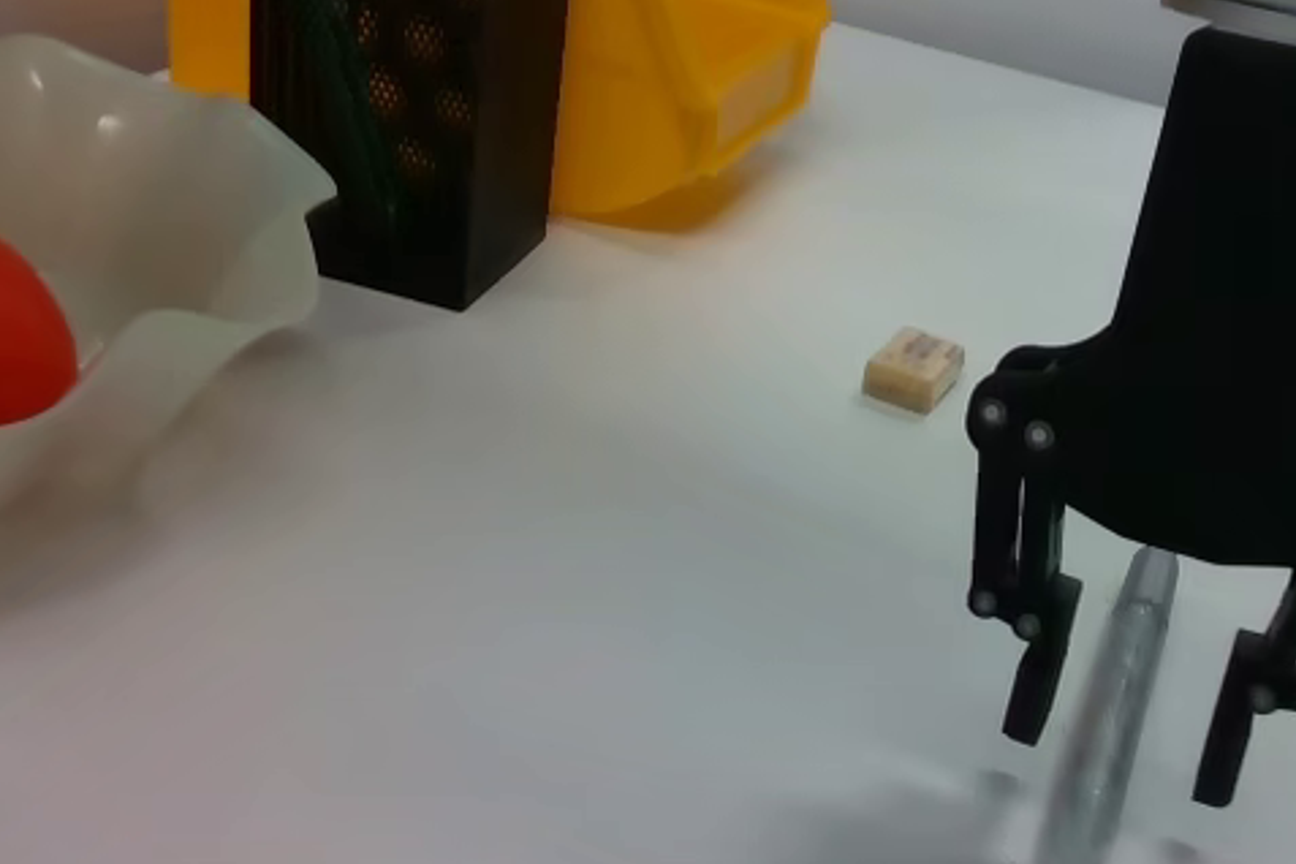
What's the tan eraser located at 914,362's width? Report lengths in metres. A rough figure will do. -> about 0.03 metres
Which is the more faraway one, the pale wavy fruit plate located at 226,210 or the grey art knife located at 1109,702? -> the pale wavy fruit plate
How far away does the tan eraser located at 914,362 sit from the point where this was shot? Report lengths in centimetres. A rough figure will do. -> about 50 centimetres
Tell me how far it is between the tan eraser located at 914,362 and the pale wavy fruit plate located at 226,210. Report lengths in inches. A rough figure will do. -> about 8 inches
